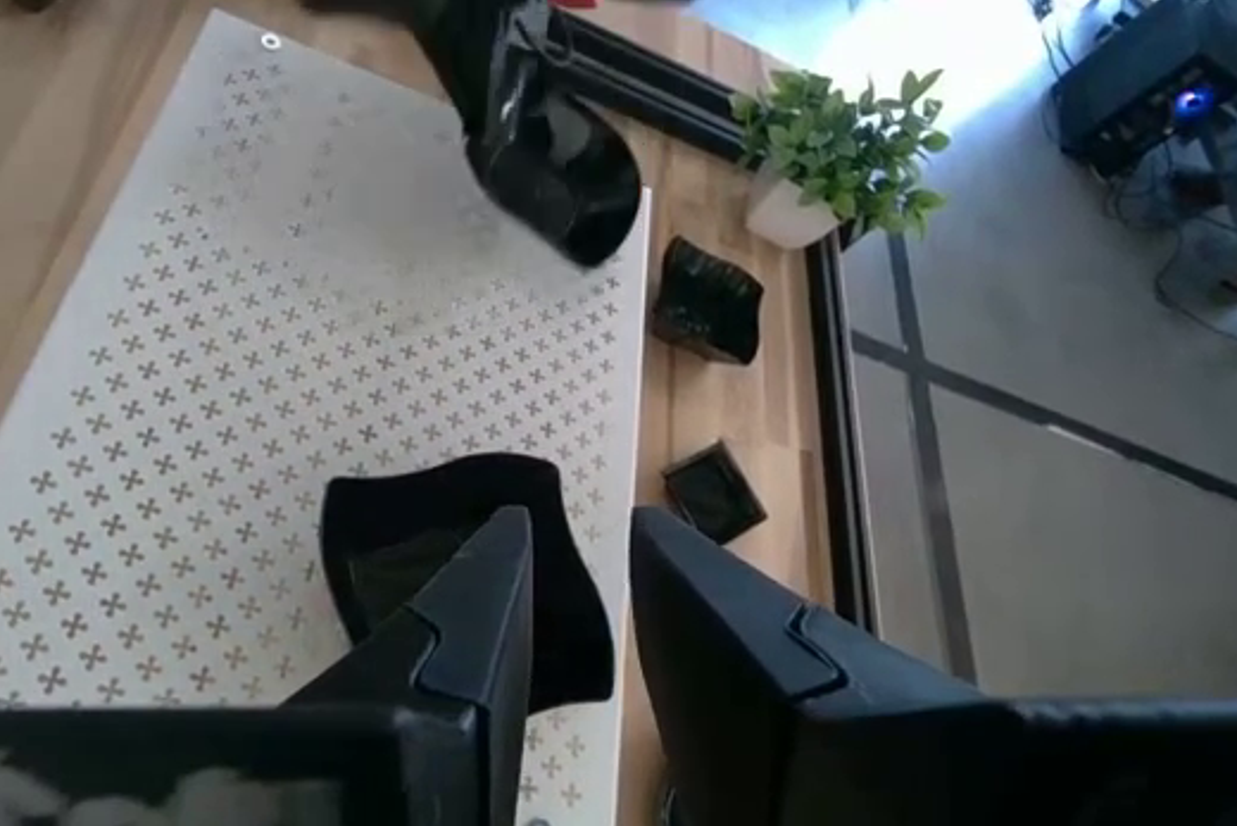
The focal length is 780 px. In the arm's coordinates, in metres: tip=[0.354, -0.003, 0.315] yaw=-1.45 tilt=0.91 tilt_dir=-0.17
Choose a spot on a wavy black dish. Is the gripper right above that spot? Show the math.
Wavy black dish: at (403, 517)
Spot straight below the gripper: (375, 711)
Error right in the picture ≈ -0.002 m
Error up in the picture ≈ 0.056 m
Picture right, in the arm's axes = (cos(yaw), sin(yaw)) = (cos(-1.45), sin(-1.45)) = (0.121, -0.993)
Picture up, in the arm's axes = (-sin(yaw), cos(yaw)) = (0.993, 0.121)
Move = error right * picture right + error up * picture up = -0.002 * (0.121, -0.993) + 0.056 * (0.993, 0.121) = (0.055, 0.009) m
New position = tip + move = (0.354, -0.003) + (0.055, 0.009) = (0.409, 0.006) m
Length of the move = sqrt(0.055^2 + 0.009^2) = 0.056 m
Lined up (within 0.02 m)? 0.056 >= 0.02, so no
